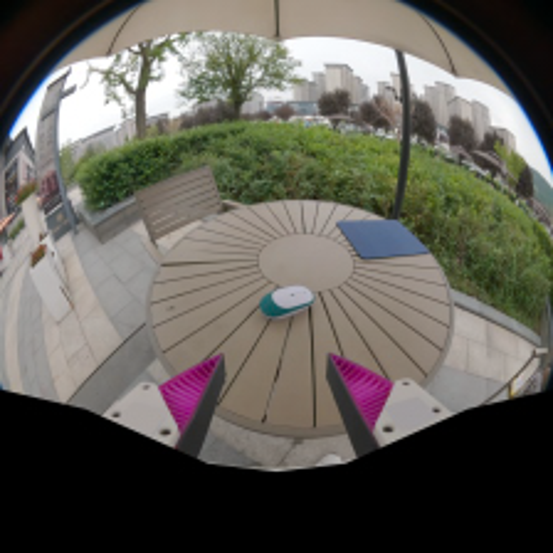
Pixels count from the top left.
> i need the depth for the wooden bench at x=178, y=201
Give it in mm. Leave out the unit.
1010
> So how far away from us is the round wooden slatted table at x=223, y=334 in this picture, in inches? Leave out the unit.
14
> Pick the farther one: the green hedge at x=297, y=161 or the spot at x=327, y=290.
green hedge at x=297, y=161
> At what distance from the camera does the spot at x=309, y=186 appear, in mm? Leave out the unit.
1906
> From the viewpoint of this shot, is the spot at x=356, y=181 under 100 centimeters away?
no
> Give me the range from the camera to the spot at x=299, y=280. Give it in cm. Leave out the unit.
46
